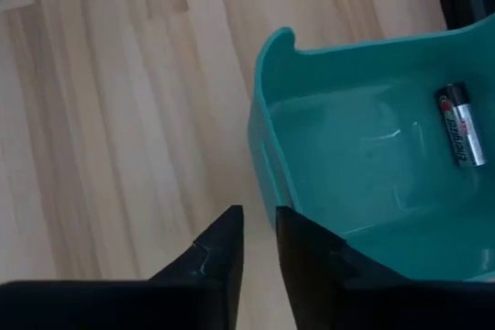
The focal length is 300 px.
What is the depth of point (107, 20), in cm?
18.8
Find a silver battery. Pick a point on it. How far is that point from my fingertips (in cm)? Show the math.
Where the fingertips would meet: at (256, 218), depth ≈ 10.9 cm
Silver battery: at (453, 100), depth ≈ 16.8 cm
Ahead = object depth − fingertip depth = 16.8 − 10.9 = 5.9 cm
Right of the fingertips ≈ 11.8 cm
Down from the fingertips ≈ -5.7 cm
Straight-line distance = √(ahead² + right² + down²) = √(5.9² + 11.8² + (-5.7)²) = 14.4 cm
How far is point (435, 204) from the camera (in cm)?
16.9
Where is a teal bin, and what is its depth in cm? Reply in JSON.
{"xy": [353, 159], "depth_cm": 17.9}
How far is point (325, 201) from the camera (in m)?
0.178
